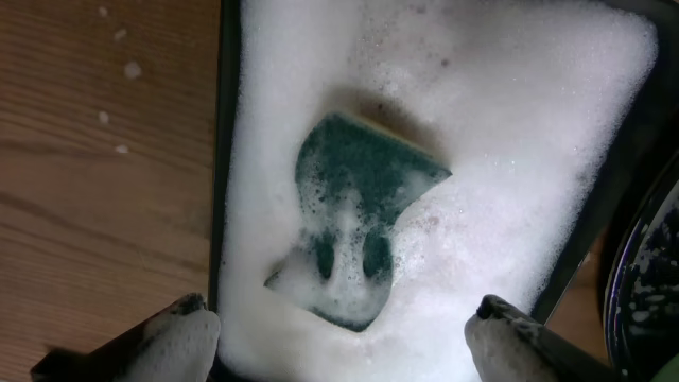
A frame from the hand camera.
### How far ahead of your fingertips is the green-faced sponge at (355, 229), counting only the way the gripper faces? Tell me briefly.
The green-faced sponge at (355, 229) is 3.5 inches ahead.

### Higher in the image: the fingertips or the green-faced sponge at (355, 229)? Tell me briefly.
In the image, the green-faced sponge at (355, 229) appears higher than the fingertips.

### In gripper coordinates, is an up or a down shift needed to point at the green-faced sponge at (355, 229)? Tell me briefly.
Go down.

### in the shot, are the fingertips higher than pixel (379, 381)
Yes.

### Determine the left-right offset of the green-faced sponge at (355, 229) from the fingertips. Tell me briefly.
Just about 0.3 inches right.

